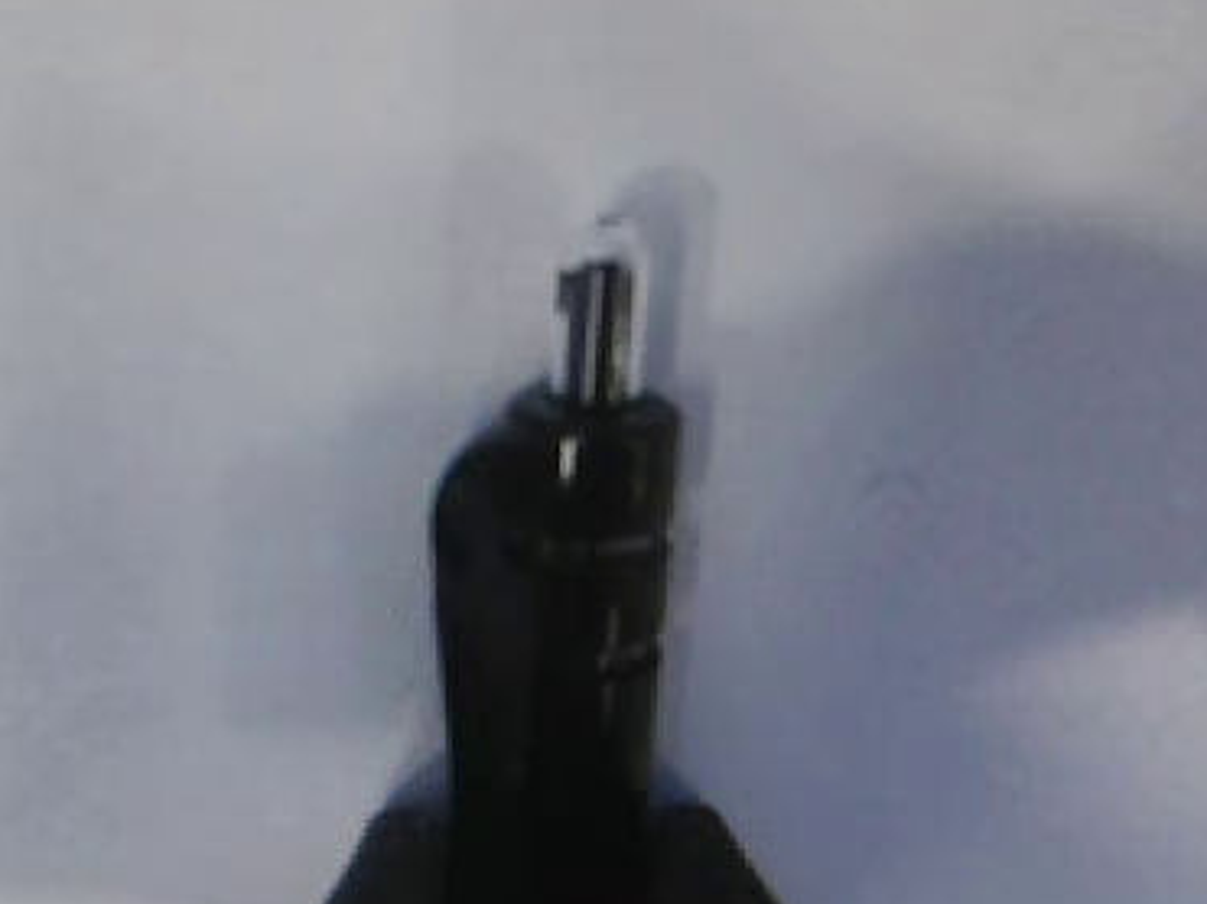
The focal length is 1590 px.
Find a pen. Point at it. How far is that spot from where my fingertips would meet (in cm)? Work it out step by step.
Where the fingertips would meet: at (534, 854), depth ≈ 12.1 cm
Pen: at (554, 508), depth ≈ 10.0 cm
Ahead = object depth − fingertip depth = 10.0 − 12.1 = -2.1 cm
Right of the fingertips ≈ 0.1 cm
Down from the fingertips ≈ -2.6 cm
Straight-line distance = √(ahead² + right² + down²) = √((-2.1)² + 0.1² + (-2.6)²) = 3.3 cm
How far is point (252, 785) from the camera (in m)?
0.120
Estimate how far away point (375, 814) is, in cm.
11.8
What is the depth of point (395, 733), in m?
0.117
